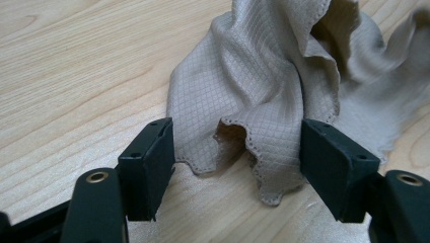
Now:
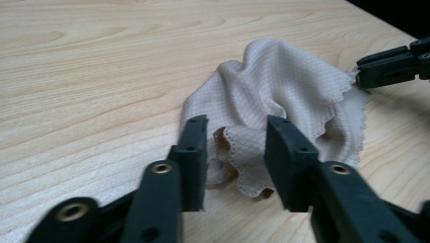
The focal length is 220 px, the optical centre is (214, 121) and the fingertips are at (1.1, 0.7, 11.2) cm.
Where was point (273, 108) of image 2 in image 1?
[280, 67]
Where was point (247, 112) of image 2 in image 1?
[247, 78]
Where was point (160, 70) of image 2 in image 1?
[145, 40]
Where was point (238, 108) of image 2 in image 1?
[235, 76]
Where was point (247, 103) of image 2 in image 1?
[245, 67]
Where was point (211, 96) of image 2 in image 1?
[202, 65]
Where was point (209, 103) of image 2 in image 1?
[200, 74]
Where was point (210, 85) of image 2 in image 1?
[201, 50]
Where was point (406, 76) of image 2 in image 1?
out of view
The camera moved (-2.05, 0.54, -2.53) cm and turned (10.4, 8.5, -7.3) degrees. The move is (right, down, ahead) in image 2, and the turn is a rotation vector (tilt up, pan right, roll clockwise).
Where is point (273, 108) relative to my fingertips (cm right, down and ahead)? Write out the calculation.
Same point in image 1: (280, 67)
Lens distortion: small
Without the rotation = (280, 67) rotated by (-10.4, -8.5, 7.3) degrees = (248, 115)
Parallax in x = 248 - 273 = -25 px
Pixels from centre = 248 - 214 = 34 px
Depth = (focal length * move right - pixels from centre * move ahead) / parallax = (220 * (-2.05) - 34 * (-2.53)) / (-25) = (-451 - (-86.02)) / (-25) = -364.98 / (-25) = 14.6 cm
Right of the camera = (x - centre x) * depth / focal length = (273 - 214) * 14.6 / 220 = 3.9 cm
Down from the camera = (y - centre y) * depth / focal length = (108 - 121) * 14.6 / 220 = -0.9 cm
Offset = (right, down, depth) - fingertips = (3.9, -0.9, 14.6) - (1.1, 0.7, 11.2) = (2.8, -1.6, 3.4) cm
Would the fingertips close on that exact spot? no
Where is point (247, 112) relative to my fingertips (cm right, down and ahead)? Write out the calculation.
Same point in image 1: (247, 78)
Lens distortion: small
Without the rotation = (247, 78) rotated by (-10.4, -8.5, 7.3) degrees = (216, 121)
Parallax in x = 216 - 247 = -31 px
Pixels from centre = 216 - 214 = 2 px
Depth = (focal length * move right - pixels from centre * move ahead) / parallax = (220 * (-2.05) - 2 * (-2.53)) / (-31) = (-451 - (-5.06)) / (-31) = -445.94 / (-31) = 14.4 cm
Right of the camera = (x - centre x) * depth / focal length = (247 - 214) * 14.4 / 220 = 2.2 cm
Down from the camera = (y - centre y) * depth / focal length = (112 - 121) * 14.4 / 220 = -0.6 cm
Offset = (right, down, depth) - fingertips = (2.2, -0.6, 14.4) - (1.1, 0.7, 11.2) = (1.1, -1.3, 3.2) cm
Would the fingertips close on that exact spot? no
